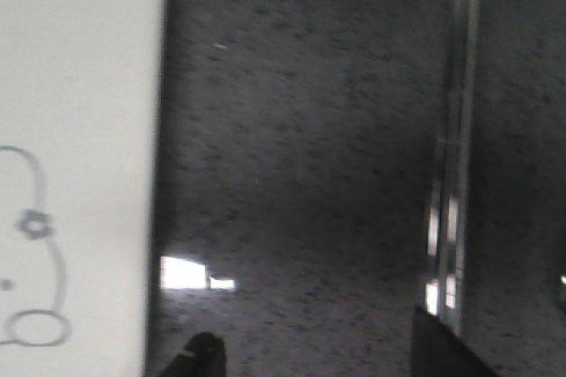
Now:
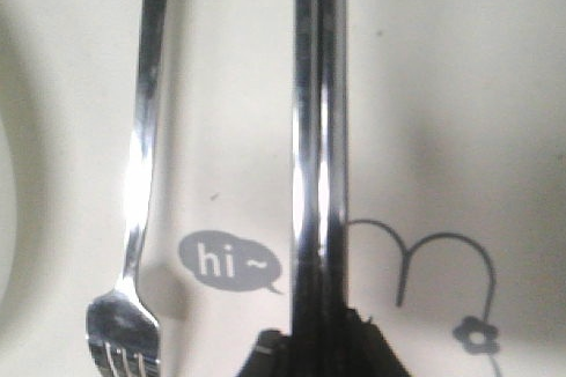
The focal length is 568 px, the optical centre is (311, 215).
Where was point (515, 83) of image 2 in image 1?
[20, 30]
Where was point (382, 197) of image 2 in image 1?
out of view
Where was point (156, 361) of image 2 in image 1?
out of view
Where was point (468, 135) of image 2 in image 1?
out of view
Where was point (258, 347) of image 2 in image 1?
on the gripper
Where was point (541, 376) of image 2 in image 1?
[91, 246]
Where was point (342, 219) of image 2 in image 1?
out of view
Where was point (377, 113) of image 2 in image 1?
out of view
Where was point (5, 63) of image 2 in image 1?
out of view
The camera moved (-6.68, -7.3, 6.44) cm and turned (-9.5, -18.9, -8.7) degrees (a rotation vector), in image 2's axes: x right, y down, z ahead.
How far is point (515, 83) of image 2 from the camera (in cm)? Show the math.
In image 1: (20, 30)
Lens distortion: small
Corrected for the turn = (20, 30) rotated by (9.5, 18.9, 8.7) degrees = (253, -85)
Disparity in x = 253 - 515 = -262 px
Pixels from centre = 253 - 311 = -58 px
Depth = (focal length * move right - pixels from centre * move ahead) / disparity = (568 * (-6.68) - (-58) * 6.44) / (-262) = (-3794.24 - (-373.52)) / (-262) = -3420.72 / (-262) = 13.1 cm
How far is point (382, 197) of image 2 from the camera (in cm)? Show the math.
In image 1: out of view, so can't triangulate
Depth ≈ 15.0 cm
